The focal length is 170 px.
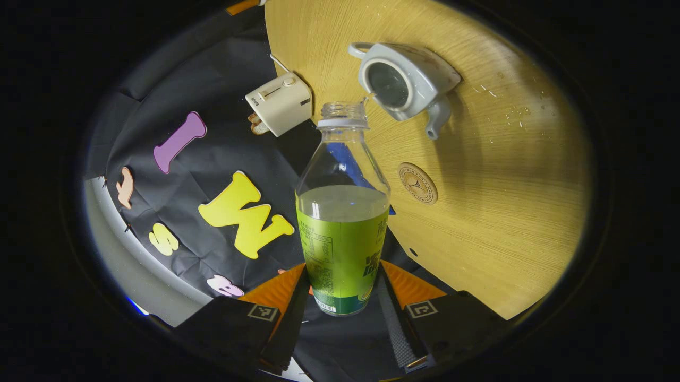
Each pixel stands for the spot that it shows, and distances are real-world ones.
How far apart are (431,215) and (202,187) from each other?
0.805m

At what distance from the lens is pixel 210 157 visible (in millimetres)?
492

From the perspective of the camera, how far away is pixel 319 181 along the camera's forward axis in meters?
0.091

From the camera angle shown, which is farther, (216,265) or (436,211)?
(216,265)

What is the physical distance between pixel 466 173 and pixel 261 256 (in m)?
0.781

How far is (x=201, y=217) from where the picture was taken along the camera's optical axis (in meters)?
0.544

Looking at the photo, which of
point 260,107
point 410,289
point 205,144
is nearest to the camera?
point 410,289

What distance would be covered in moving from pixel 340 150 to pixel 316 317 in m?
1.227

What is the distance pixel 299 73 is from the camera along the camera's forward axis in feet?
1.144

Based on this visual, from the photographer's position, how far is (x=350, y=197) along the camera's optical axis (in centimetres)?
8.8

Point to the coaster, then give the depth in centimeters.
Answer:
(417,183), 33.7 centimeters

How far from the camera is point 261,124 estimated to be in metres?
0.502

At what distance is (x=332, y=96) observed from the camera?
339mm

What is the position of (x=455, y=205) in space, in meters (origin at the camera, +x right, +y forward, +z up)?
(0.218, 0.262, -0.025)

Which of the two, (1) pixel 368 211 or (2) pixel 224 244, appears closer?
(1) pixel 368 211

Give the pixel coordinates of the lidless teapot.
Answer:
(406,82)

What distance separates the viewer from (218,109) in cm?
45.1

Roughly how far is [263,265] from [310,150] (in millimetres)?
610

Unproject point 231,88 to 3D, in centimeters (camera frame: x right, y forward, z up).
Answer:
(-43.4, 43.4, 47.7)

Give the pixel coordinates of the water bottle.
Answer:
[342, 212]
